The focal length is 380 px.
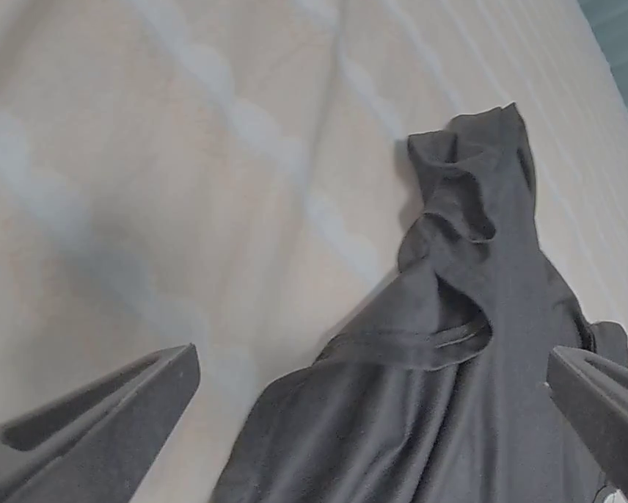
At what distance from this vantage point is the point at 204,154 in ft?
0.443

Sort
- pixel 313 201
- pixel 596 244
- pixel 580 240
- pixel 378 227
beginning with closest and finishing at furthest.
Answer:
1. pixel 313 201
2. pixel 378 227
3. pixel 580 240
4. pixel 596 244

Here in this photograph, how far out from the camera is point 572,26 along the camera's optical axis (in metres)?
0.603

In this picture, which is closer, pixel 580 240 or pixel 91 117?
pixel 91 117

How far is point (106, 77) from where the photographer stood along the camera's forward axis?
115 millimetres

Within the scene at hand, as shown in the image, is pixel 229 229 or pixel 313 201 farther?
pixel 313 201

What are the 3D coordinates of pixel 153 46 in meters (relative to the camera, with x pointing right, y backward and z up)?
(-0.062, -0.125, 0.073)

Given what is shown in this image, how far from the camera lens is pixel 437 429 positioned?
0.564 ft

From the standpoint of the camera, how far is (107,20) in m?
0.114

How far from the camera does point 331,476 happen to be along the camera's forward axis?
0.144 m

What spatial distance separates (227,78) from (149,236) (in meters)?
0.069

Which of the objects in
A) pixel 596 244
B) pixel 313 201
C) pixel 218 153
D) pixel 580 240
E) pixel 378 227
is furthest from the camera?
pixel 596 244

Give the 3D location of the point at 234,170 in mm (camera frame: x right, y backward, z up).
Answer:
(-30, -141, 30)

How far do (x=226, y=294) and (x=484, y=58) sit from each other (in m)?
0.292

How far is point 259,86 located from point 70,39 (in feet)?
0.246

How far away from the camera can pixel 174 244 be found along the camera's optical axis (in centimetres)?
12.8

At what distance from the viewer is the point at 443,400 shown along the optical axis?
176mm

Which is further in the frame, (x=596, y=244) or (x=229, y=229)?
(x=596, y=244)

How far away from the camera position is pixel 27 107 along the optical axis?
0.101 m

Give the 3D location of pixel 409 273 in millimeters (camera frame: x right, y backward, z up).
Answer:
(44, -175, -11)

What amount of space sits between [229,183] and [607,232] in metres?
0.548

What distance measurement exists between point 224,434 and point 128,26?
0.148m

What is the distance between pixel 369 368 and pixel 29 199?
0.451ft
